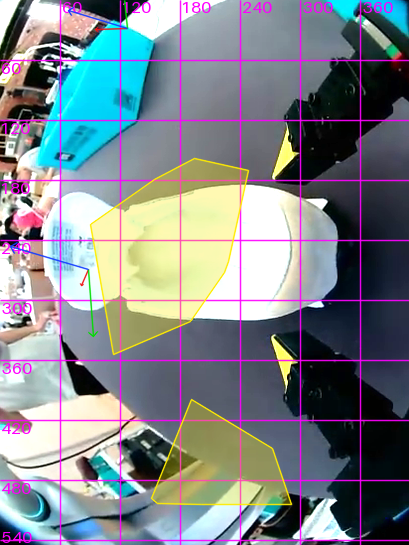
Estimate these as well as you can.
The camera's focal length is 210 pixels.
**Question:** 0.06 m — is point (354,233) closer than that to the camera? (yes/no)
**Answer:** no

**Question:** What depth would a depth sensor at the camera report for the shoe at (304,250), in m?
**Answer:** 0.092

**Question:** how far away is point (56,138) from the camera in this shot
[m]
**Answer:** 0.301

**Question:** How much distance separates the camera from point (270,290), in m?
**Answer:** 0.097

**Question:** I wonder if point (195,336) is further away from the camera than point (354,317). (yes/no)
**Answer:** yes

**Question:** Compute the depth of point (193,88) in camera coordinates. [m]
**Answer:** 0.224

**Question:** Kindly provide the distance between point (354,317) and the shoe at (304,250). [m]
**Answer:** 0.117

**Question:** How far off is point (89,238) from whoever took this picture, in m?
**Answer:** 0.131

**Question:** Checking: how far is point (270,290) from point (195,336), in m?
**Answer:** 0.186

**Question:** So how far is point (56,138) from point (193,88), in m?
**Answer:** 0.322

